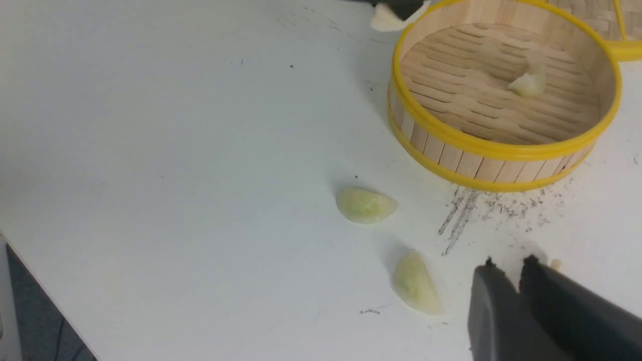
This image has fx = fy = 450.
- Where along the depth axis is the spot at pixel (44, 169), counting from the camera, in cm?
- It's roughly 49.5 centimetres from the lens.
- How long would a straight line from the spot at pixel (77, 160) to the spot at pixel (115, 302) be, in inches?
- Straight line: 7.1 inches.
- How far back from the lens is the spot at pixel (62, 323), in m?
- Roughly 0.439 metres.
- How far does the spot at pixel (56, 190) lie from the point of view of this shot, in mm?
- 479 millimetres, roughly.
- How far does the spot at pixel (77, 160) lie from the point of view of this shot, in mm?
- I'd say 500 millimetres.
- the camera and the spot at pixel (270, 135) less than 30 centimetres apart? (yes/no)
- No
